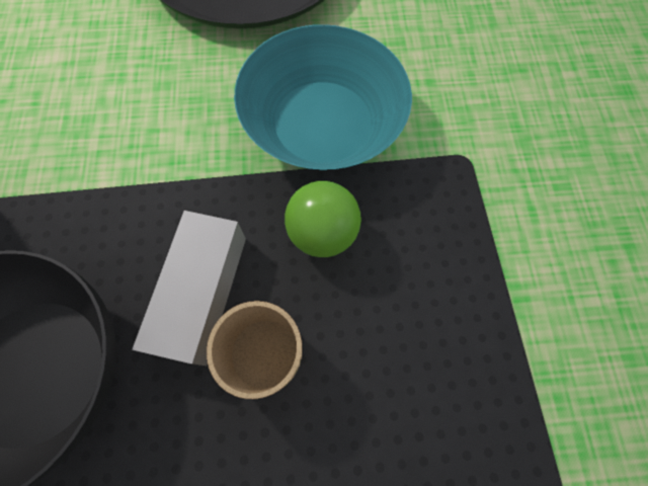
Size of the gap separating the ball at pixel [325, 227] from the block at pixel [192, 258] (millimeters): 34
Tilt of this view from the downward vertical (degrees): 20
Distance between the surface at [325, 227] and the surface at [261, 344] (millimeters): 98
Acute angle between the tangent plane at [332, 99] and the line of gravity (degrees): 90
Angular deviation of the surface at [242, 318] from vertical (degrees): 2
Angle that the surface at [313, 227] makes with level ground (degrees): 37
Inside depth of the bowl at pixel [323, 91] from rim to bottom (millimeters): 38
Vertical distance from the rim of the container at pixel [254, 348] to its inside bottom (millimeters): 49
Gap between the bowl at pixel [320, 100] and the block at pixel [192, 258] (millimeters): 57
